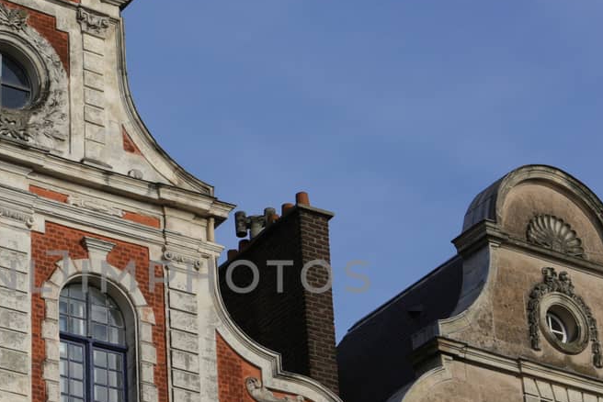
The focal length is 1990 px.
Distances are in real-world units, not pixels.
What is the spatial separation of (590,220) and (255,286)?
4.38m

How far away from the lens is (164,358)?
21.0 meters

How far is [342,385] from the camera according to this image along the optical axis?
25.9 metres

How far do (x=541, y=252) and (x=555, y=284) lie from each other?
42 centimetres

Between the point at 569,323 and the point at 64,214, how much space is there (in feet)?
22.7

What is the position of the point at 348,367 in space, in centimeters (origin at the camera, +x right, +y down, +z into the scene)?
(62, 220, 2629)

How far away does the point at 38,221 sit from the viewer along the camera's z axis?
20.8 m

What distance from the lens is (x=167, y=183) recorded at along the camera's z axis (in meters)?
22.0

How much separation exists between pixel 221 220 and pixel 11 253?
2.85 metres

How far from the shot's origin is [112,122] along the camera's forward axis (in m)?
22.0

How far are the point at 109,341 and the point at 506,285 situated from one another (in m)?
5.53

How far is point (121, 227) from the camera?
21.5m

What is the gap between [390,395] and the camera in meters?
24.3

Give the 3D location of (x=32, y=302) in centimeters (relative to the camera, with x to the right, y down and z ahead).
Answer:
(-276, 104, 2031)

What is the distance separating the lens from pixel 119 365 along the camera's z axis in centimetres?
2095

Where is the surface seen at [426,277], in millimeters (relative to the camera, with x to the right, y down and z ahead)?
(1636, 1005, 26187)

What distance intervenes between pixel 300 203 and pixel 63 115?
12.5ft

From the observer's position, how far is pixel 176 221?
21.9 m

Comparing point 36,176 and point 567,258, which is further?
point 567,258
